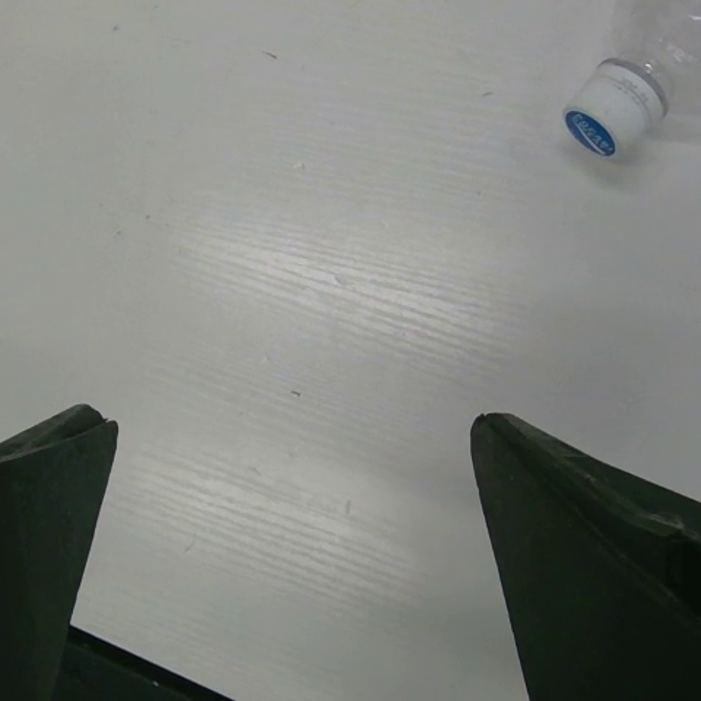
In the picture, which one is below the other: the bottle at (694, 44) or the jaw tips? The jaw tips
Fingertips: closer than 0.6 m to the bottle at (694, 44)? Yep
